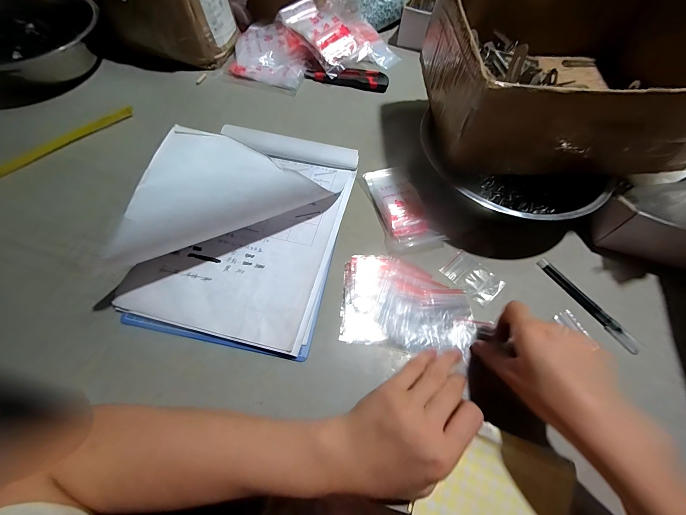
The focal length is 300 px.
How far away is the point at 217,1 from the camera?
512 millimetres

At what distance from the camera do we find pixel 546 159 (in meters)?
0.352

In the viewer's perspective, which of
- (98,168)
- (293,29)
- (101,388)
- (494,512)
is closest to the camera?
(494,512)

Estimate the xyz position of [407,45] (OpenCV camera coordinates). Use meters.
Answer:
(0.134, -0.442, 0.625)

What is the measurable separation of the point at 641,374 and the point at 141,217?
550 mm

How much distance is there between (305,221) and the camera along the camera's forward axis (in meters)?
0.403

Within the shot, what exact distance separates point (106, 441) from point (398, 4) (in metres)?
0.835

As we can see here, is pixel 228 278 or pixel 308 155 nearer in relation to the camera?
pixel 228 278

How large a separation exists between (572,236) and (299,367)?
16.13 inches

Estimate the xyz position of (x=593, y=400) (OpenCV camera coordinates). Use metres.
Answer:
(0.187, 0.107, 0.224)

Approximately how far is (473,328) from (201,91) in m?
0.590

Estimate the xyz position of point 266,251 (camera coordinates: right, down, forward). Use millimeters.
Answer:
(-96, -7, 378)

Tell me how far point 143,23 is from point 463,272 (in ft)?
2.074

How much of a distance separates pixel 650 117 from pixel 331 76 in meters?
0.460

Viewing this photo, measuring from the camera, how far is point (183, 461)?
23.3 cm

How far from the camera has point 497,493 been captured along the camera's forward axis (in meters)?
0.267

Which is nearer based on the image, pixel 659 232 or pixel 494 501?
pixel 494 501

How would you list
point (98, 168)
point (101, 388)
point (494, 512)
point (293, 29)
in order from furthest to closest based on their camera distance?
point (293, 29) → point (98, 168) → point (101, 388) → point (494, 512)

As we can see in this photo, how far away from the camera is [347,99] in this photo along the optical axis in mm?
545

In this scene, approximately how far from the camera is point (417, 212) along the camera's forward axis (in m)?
0.415

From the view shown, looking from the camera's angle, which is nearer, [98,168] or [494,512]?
[494,512]

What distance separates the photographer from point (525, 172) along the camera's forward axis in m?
0.375

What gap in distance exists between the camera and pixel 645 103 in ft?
0.933
